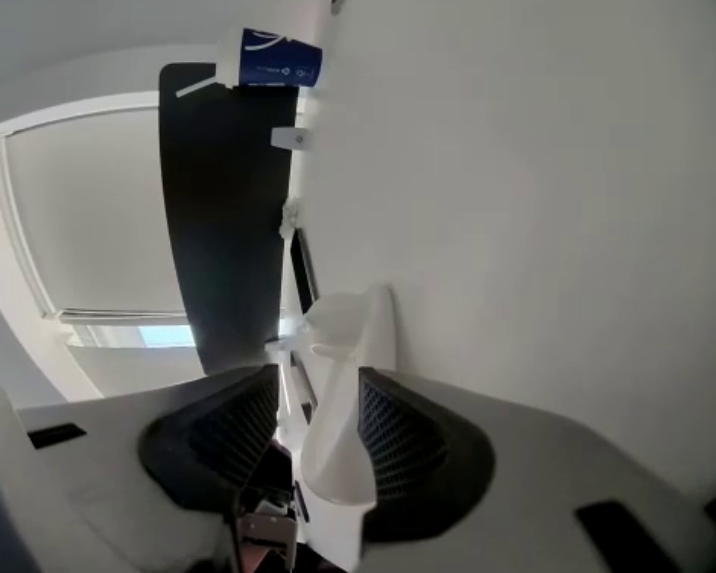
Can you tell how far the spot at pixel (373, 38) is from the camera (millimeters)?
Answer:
140 mm
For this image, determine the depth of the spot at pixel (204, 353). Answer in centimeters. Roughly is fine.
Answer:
56 cm
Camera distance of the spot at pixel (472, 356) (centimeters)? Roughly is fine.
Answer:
12 cm
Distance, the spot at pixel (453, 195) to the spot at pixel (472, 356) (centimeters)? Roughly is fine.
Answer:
9 cm
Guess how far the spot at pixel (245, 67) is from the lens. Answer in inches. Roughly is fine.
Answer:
7 in
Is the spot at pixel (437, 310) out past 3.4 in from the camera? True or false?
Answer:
true
